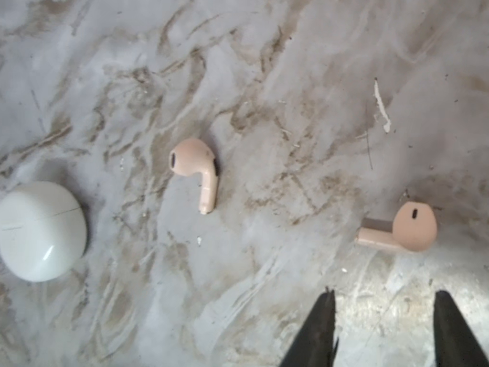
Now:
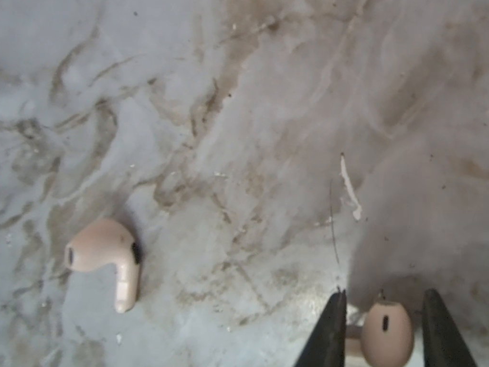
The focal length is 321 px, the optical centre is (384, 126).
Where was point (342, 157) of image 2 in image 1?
[375, 81]
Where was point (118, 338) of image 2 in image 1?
[198, 240]
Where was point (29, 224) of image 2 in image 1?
[137, 150]
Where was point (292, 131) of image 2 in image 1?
[337, 63]
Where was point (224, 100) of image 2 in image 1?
[286, 42]
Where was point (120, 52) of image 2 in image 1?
[210, 11]
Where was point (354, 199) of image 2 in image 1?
[385, 115]
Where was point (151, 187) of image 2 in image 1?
[229, 115]
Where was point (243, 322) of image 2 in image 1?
[295, 222]
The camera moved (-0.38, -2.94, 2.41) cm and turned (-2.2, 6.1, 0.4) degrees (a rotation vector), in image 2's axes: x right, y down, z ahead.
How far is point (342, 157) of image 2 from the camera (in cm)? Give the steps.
Match in image 1: (375, 81)
Lens distortion: small
Without the rotation = (375, 81) rotated by (2.2, -6.1, -0.4) degrees = (340, 68)
Shift in y = 68 − 157 = -89 px
Pixels from centre = 68 − 126 = -58 px
Depth = (focal length × move down − pixels from centre × move ahead) / shift = (321 × (-2.94) − (-58) × 2.41) / (-89) = (-943.74 − (-139.78)) / (-89) = -803.96 / (-89) = 9.0 cm
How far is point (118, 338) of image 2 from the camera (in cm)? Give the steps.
Match in image 1: (198, 240)
Lens distortion: small, but non-square pixels can throw off triangulation
Estimated depth ≈ 12.3 cm
